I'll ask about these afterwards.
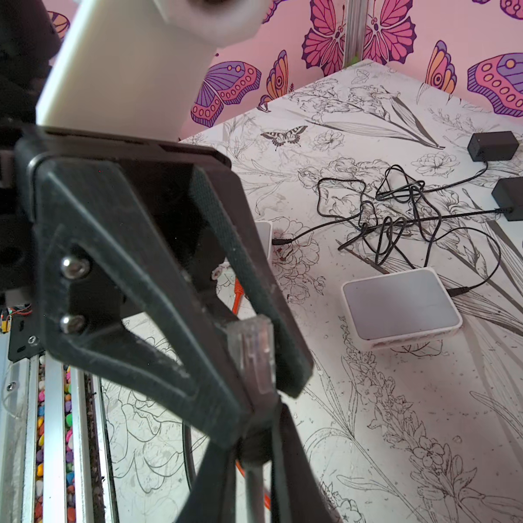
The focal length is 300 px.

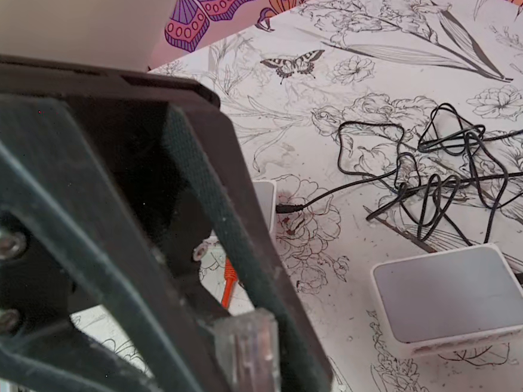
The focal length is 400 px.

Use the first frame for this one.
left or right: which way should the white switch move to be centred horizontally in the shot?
Left.

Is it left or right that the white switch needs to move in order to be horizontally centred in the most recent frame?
Left.

